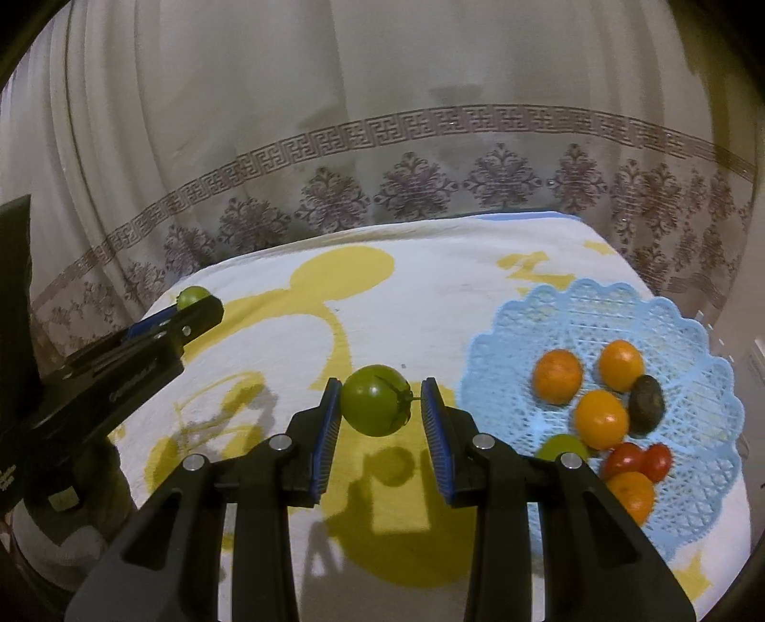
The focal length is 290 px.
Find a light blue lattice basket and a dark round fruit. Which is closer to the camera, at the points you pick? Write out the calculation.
Light blue lattice basket: pixel (492, 361), depth ≈ 18.2 cm
Dark round fruit: pixel (376, 396), depth ≈ 10.9 cm
Compare the depths: 10.9 < 18.2
Closer to the camera: dark round fruit
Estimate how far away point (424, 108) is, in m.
0.381
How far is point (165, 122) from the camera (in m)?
0.359
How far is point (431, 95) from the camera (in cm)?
36.6
